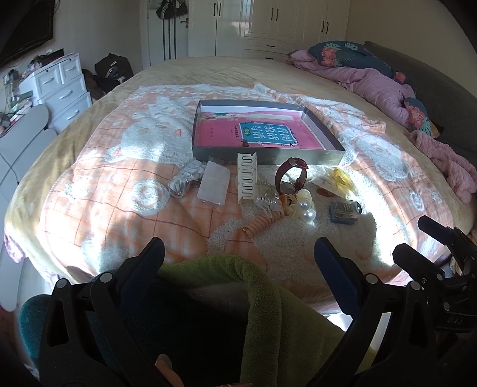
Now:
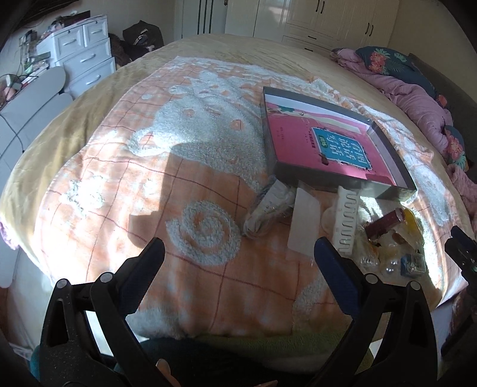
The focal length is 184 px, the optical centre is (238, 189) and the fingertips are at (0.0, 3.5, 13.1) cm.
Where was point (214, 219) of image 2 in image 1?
[153, 188]
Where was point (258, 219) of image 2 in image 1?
[176, 182]
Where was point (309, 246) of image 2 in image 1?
[217, 198]
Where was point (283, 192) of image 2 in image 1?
[197, 165]
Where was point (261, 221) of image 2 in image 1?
[179, 184]
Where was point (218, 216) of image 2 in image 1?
[155, 187]
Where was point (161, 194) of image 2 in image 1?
[123, 180]
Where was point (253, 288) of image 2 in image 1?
[174, 226]
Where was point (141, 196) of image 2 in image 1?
[111, 183]
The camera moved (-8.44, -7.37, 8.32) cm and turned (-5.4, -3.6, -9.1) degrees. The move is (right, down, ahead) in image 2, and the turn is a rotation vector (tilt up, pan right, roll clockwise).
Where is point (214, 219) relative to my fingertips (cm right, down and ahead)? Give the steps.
In image 1: (153, 188)
Lens distortion: small
With the camera's turn undone = (153, 188) rotated by (5.4, 3.6, 9.1) degrees = (169, 159)
Parallax in y = 159 - 219 = -60 px
Pixels from centre = 159 - 189 = -30 px
Depth = (focal length · move down - pixels from centre · move ahead) / parallax = (184 · (-7.37) - (-30) · 8.32) / (-60) = (-1356.08 - (-249.6)) / (-60) = -1106.48 / (-60) = 18.4 cm
Right of the camera = (x - centre x) · depth / focal length = (214 - 238) · 18.4 / 184 = -2.4 cm
Down from the camera = (y - centre y) · depth / focal length = (219 - 189) · 18.4 / 184 = 3.0 cm
Offset = (right, down, depth) - fingertips = (-2.4, 3.0, 18.4) - (0.0, 3.5, 13.1) = (-2.4, -0.5, 5.3) cm
Between the fingers? no
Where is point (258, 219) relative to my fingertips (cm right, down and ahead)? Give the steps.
In image 1: (176, 182)
Lens distortion: small
With the camera's turn undone = (176, 182) rotated by (5.4, 3.6, 9.1) degrees = (191, 156)
Parallax in x = 191 - 258 = -67 px
Pixels from centre = 191 - 238 = -47 px
Depth = (focal length · move right - pixels from centre · move ahead) / parallax = (184 · (-8.44) - (-47) · 8.32) / (-67) = (-1552.96 - (-391.04)) / (-67) = -1161.92 / (-67) = 17.3 cm
Right of the camera = (x - centre x) · depth / focal length = (258 - 238) · 17.3 / 184 = 1.9 cm
Down from the camera = (y - centre y) · depth / focal length = (219 - 189) · 17.3 / 184 = 2.8 cm
Offset = (right, down, depth) - fingertips = (1.9, 2.8, 17.3) - (0.0, 3.5, 13.1) = (1.9, -0.7, 4.2) cm
Between the fingers? no
